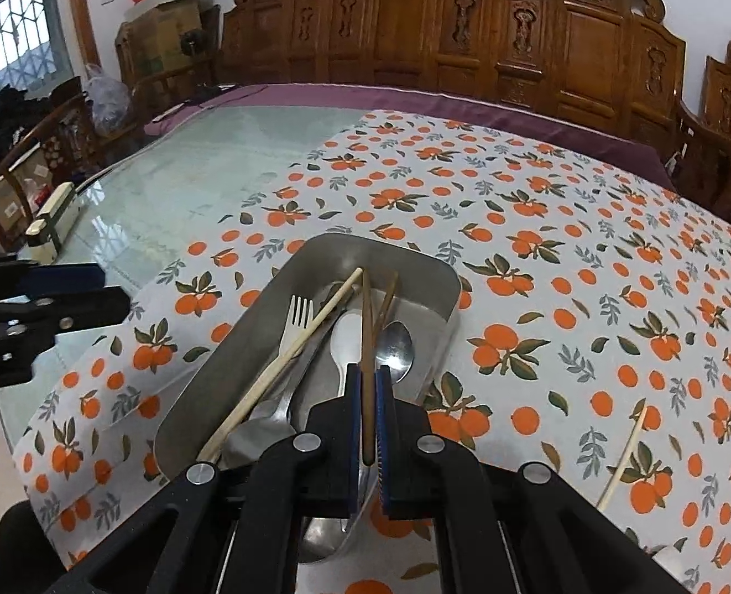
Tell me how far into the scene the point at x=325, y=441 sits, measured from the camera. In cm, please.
Approximately 8.1 centimetres
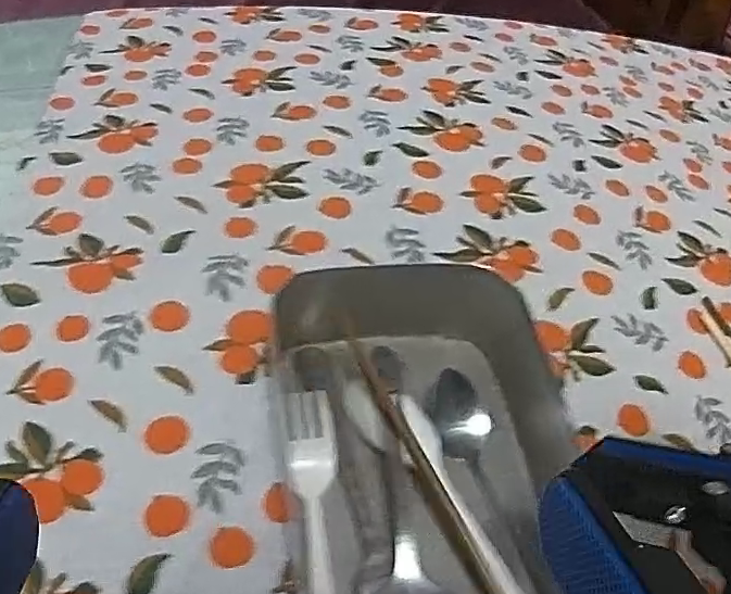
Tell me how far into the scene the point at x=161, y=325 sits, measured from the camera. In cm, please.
Approximately 34.7 centimetres
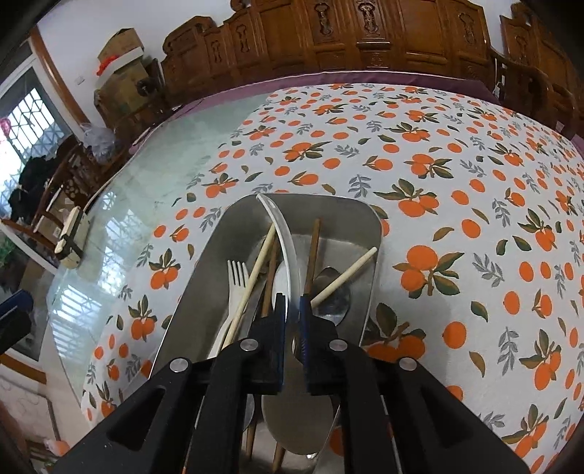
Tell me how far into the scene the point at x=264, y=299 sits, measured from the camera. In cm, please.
Approximately 17.1 centimetres
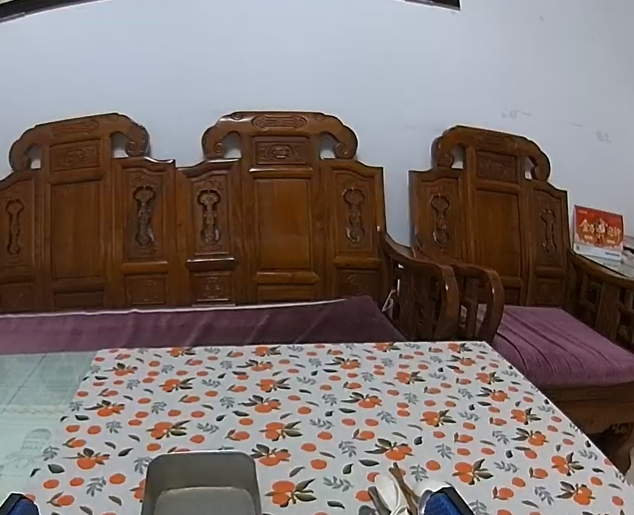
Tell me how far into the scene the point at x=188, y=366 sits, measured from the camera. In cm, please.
Approximately 82.7 centimetres
